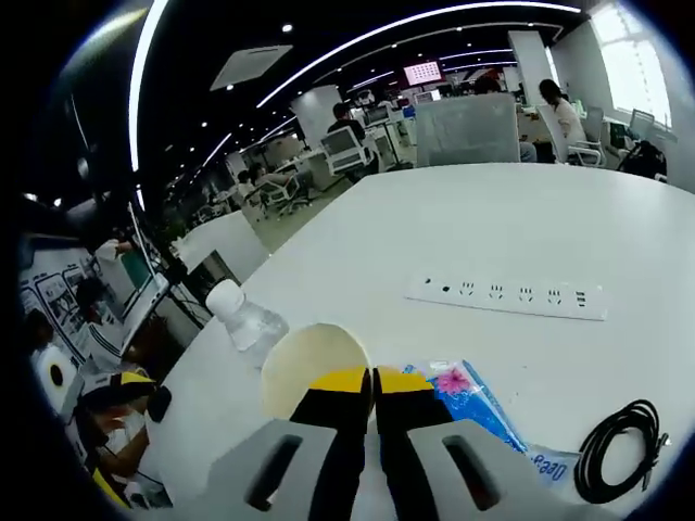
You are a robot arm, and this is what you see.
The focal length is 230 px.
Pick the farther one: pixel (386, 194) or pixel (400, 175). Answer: pixel (400, 175)
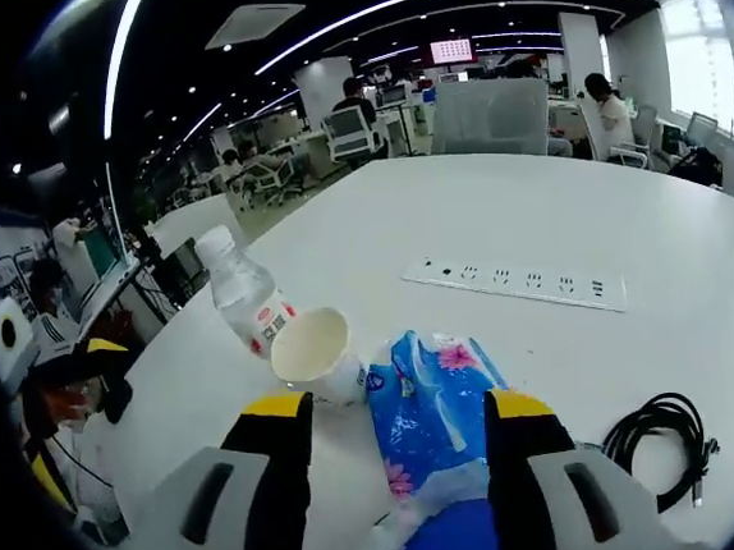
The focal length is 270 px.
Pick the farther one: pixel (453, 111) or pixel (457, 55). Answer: pixel (457, 55)
